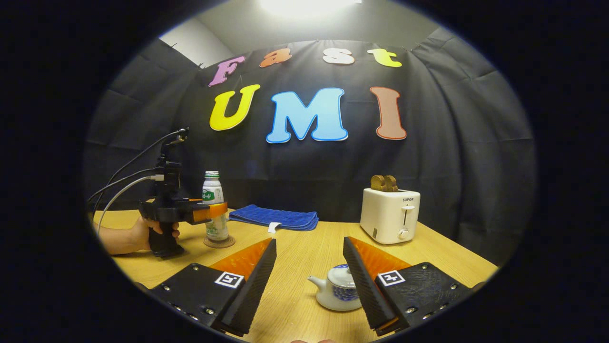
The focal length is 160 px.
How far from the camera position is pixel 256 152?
65.4 centimetres

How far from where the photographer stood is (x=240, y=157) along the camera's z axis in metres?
0.669

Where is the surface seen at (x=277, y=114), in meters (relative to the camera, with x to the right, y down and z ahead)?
(-0.131, -0.319, 0.637)

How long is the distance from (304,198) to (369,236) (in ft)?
1.032

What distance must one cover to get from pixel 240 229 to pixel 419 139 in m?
0.827

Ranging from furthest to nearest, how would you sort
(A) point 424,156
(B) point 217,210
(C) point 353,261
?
(A) point 424,156 → (B) point 217,210 → (C) point 353,261

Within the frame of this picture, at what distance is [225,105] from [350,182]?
79.8 centimetres

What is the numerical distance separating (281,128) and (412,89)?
2.393 feet

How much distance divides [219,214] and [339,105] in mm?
637

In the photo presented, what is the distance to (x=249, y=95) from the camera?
0.658 metres

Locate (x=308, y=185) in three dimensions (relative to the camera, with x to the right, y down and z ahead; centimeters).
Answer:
(1.0, 4.7, 61.8)

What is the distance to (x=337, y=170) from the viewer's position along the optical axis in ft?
1.944

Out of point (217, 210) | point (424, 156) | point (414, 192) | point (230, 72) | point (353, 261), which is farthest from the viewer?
point (230, 72)

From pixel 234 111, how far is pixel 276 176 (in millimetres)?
461

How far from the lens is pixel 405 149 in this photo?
53.9 cm

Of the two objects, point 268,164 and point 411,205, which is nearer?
point 411,205

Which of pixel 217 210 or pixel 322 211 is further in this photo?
pixel 322 211

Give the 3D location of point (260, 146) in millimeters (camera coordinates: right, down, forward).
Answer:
(-201, -150, 649)

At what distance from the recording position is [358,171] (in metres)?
0.580

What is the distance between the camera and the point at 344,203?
0.592 m

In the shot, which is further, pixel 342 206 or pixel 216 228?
pixel 342 206

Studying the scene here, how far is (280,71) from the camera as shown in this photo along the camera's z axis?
2.185 ft

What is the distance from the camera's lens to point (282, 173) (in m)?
0.635
